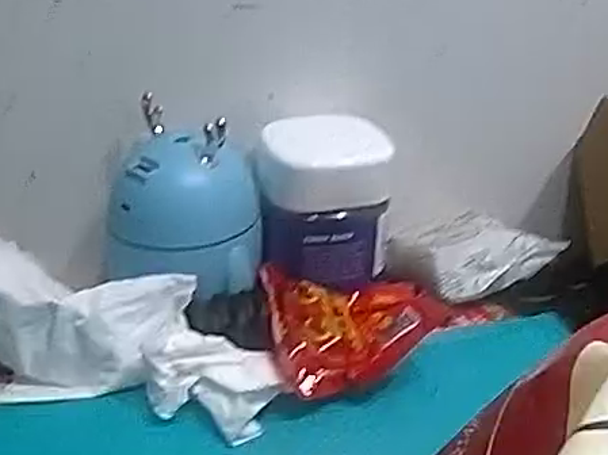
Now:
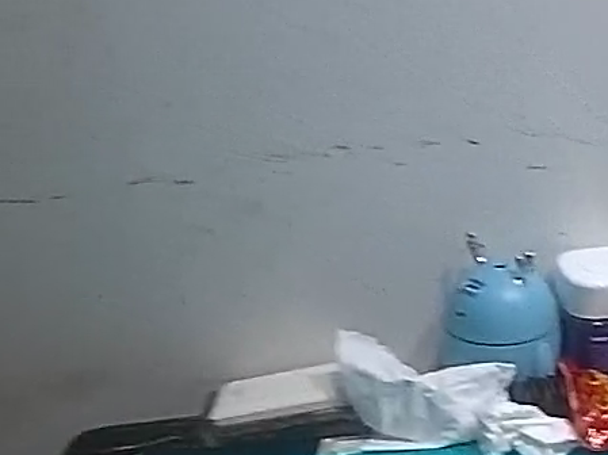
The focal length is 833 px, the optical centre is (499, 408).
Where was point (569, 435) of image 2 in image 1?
[269, 378]
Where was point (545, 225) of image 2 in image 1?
[248, 85]
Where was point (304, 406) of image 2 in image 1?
out of view
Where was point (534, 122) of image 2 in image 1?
out of view
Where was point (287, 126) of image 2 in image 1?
out of view
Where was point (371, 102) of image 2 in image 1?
out of view
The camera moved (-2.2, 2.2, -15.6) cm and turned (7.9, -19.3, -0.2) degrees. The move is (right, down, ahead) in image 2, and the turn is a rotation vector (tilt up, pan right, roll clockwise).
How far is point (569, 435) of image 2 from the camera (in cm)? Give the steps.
Match in image 1: (269, 378)
Lens distortion: too large to triangulate
Depth ≈ 54.2 cm
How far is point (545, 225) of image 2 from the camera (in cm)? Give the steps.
Match in image 1: (248, 85)
Lens distortion: too large to triangulate
Depth ≈ 61.3 cm
